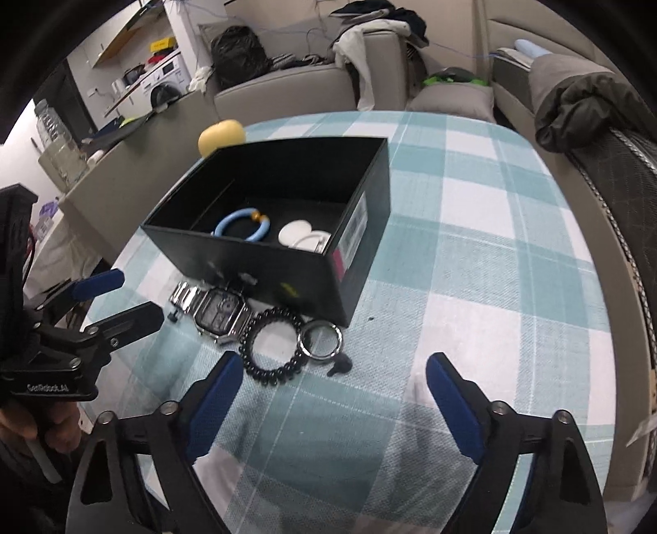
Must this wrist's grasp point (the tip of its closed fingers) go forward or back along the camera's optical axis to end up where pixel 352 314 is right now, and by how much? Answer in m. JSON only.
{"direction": "forward", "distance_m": 0.032}

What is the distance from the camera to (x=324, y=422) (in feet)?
0.429

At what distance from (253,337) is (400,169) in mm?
226

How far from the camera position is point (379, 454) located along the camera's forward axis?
0.115 meters

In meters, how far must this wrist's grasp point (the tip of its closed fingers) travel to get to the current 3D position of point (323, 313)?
0.033

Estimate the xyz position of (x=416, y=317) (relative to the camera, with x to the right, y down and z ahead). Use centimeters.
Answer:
(5.2, 2.1, 15.8)

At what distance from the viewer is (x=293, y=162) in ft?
0.665

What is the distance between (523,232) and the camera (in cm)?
18.0

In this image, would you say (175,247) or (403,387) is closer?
(403,387)

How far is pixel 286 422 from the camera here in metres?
0.134

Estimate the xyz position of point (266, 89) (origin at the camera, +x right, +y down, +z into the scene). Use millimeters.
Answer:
(-386, -1083, 1057)

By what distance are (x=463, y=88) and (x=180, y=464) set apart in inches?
62.23

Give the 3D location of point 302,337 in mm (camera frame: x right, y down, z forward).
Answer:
(-21, 33, 155)

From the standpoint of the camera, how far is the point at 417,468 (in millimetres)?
106

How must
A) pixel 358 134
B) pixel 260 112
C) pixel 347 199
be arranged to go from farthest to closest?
1. pixel 260 112
2. pixel 358 134
3. pixel 347 199

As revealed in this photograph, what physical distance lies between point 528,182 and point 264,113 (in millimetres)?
1490

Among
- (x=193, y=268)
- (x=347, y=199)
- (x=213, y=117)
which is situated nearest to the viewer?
(x=193, y=268)

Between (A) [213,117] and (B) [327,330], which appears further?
(A) [213,117]

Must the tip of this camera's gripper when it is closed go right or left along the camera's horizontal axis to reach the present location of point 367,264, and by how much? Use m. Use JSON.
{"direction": "right", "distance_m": 0.020}

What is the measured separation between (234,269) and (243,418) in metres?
0.096

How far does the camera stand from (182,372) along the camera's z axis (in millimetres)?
161

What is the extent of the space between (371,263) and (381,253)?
0.016 metres

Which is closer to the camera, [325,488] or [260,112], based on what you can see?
[325,488]

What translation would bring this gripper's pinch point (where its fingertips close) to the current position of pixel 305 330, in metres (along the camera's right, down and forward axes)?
(-0.020, -0.008, 0.029)

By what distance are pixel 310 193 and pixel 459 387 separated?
0.207 meters

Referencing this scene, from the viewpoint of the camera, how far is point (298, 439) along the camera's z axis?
12.7cm

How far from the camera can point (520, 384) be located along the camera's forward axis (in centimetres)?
11.8
